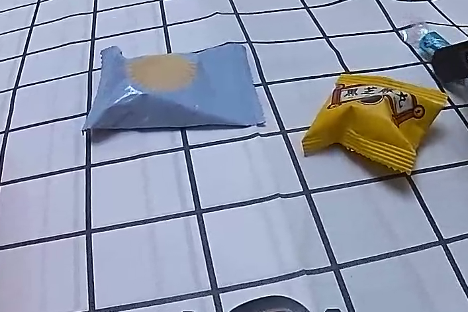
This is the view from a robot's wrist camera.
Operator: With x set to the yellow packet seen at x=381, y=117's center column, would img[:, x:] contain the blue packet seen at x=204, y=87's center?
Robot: no
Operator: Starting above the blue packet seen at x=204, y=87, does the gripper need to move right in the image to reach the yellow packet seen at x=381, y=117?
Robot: yes
